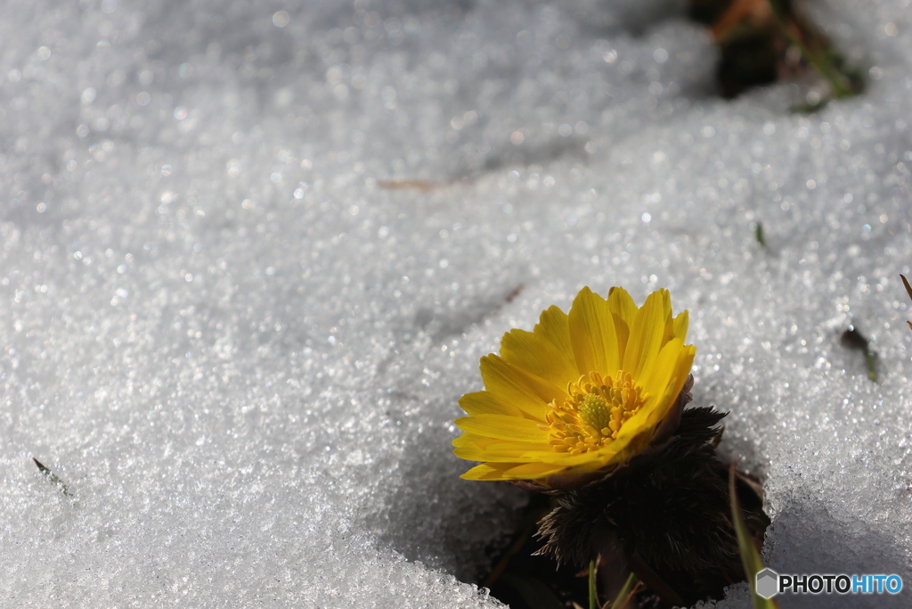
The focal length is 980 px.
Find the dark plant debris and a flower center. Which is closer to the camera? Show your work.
Dark plant debris: at (862, 346), depth ≈ 15.6 cm
Flower center: at (593, 412), depth ≈ 13.1 cm
Comparison: 13.1 < 15.6
Closer to the camera: flower center
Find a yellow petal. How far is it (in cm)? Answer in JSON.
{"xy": [647, 333], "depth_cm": 13.3}
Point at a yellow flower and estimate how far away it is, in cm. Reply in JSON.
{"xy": [575, 390], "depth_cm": 13.8}
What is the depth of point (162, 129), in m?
0.211
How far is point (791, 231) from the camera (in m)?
0.172
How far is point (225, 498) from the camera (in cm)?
14.7
